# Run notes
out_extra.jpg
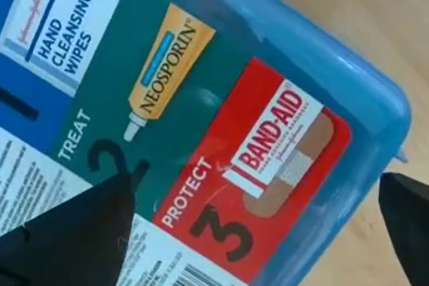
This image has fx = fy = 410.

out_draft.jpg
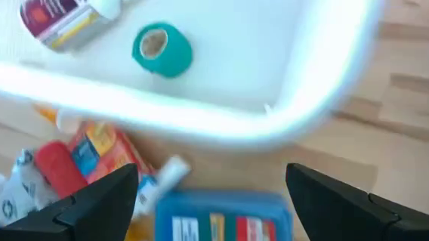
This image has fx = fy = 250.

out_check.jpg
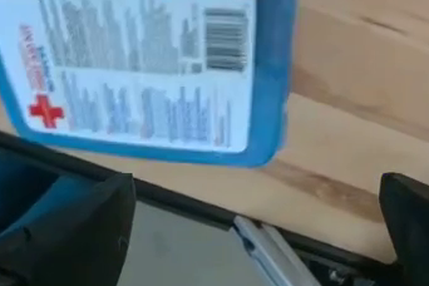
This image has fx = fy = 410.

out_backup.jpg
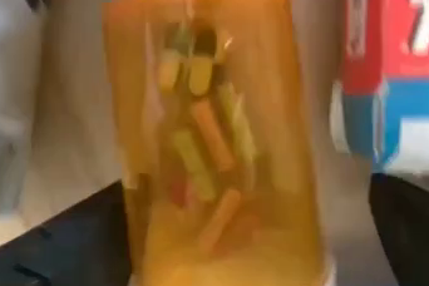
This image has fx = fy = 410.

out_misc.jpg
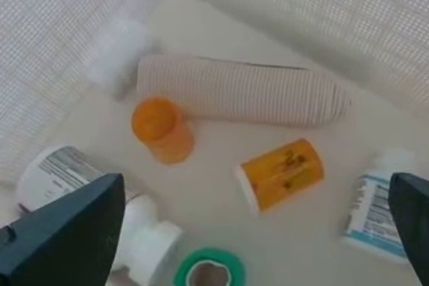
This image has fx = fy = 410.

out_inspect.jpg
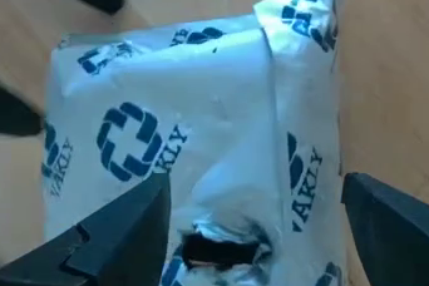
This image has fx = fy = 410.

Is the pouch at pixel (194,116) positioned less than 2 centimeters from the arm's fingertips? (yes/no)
No.
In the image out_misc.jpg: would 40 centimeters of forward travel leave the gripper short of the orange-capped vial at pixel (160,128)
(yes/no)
No.
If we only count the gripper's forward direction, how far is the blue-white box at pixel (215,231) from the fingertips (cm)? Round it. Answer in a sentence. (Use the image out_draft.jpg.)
Ignoring sideways offset, the blue-white box at pixel (215,231) is ahead of the fingertips along the approach axis by 9 centimeters.
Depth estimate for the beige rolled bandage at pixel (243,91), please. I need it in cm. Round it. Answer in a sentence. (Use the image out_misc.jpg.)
Along the camera's viewing axis, the beige rolled bandage at pixel (243,91) is 37 centimeters out.
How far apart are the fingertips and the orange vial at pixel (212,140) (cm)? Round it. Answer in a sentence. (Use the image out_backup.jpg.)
The orange vial at pixel (212,140) is located 4 centimeters from the end effector's fingertips.
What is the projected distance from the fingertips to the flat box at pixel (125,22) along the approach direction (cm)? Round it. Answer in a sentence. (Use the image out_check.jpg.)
The axial distance from the jaws to the flat box at pixel (125,22) is 7 centimeters.
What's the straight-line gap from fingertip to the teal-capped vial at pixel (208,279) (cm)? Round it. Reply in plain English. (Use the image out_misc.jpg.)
Straight-line range from the fingertips to the teal-capped vial at pixel (208,279): 24 centimeters.
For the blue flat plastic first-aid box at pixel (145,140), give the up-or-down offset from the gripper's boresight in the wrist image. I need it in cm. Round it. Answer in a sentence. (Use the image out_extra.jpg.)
According to the wrist camera, the blue flat plastic first-aid box at pixel (145,140) sits relative to the claw's center line at 1 centimeter up.
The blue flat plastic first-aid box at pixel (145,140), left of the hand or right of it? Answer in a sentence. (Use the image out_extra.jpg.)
In the photo, the blue flat plastic first-aid box at pixel (145,140) is found to the left of the gripper.
